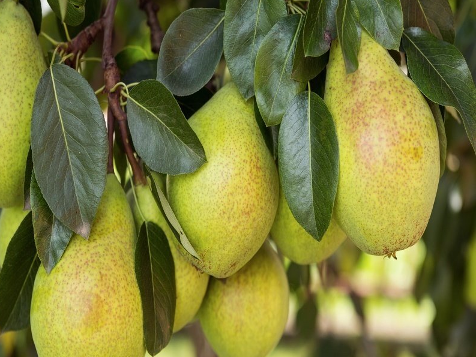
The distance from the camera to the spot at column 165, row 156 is 0.583 m.
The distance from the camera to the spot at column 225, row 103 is 0.609 m.
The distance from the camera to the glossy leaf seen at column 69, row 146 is 0.573 m.
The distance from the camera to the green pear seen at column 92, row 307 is 0.583 m.
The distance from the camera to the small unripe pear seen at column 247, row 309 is 0.675 m.
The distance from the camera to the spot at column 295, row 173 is 0.570 m.
